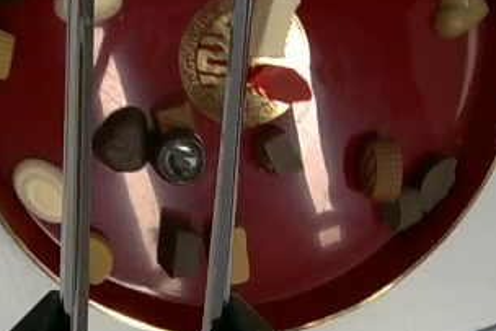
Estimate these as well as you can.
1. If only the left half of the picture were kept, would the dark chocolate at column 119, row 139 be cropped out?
no
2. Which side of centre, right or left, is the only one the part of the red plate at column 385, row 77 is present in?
right
